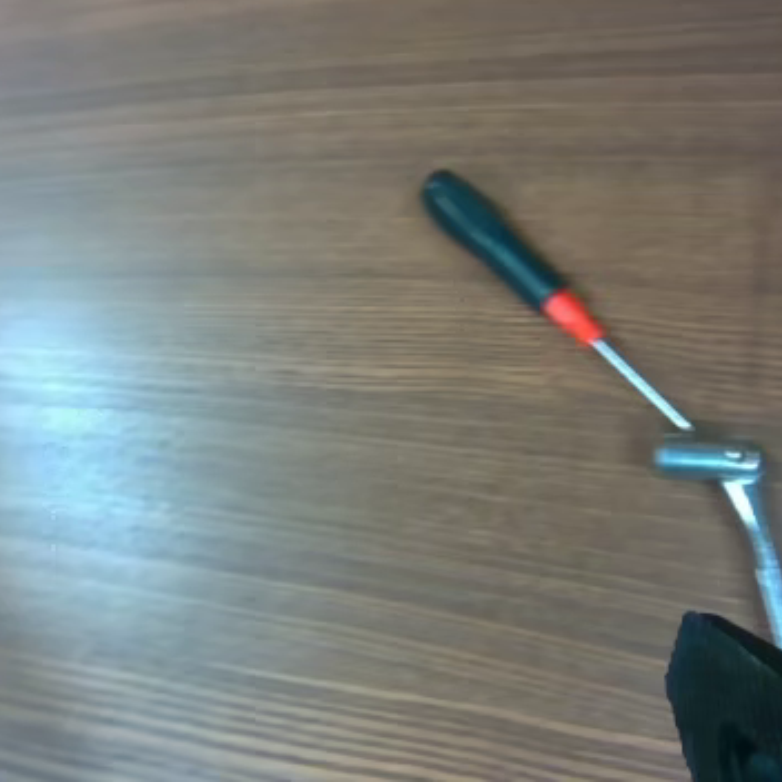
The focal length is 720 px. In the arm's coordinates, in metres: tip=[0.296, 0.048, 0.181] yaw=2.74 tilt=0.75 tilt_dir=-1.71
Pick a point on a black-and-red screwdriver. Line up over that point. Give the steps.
Black-and-red screwdriver: pixel (463, 212)
Spot straight below the gripper: (440, 611)
Offset right in the image ≈ 0.017 m
Offset up in the image ≈ 0.158 m
Image right, in the arm's axes = (cos(yaw), sin(yaw)) = (cos(2.74), sin(2.74)) = (-0.920, 0.391)
Image up, in the arm's axes = (-sin(yaw), cos(yaw)) = (-0.391, -0.920)
Move = offset right · image right + offset up · image up = 0.017 · (-0.920, 0.391) + 0.158 · (-0.391, -0.920) = (-0.077, -0.139) m
Goal = tip + move = (0.296, 0.048) + (-0.077, -0.139) = (0.219, -0.091) m
Length of the move = √((-0.077)² + (-0.139)²) = 0.159 m
Lined up to begin with (within 0.02 m)? 0.159 ≥ 0.02, so no
